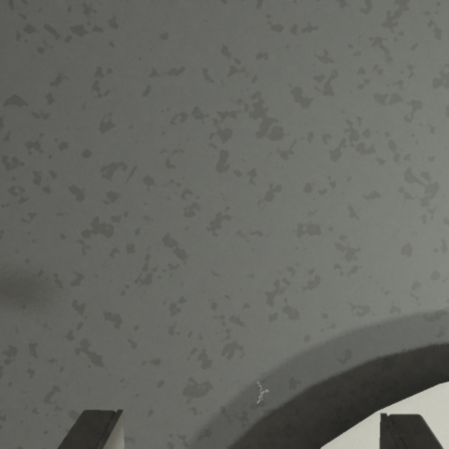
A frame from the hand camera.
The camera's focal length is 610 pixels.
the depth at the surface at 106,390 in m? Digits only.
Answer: 0.228
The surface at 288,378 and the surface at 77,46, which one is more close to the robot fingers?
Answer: surface at 288,378
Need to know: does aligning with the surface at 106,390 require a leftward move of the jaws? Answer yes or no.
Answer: yes
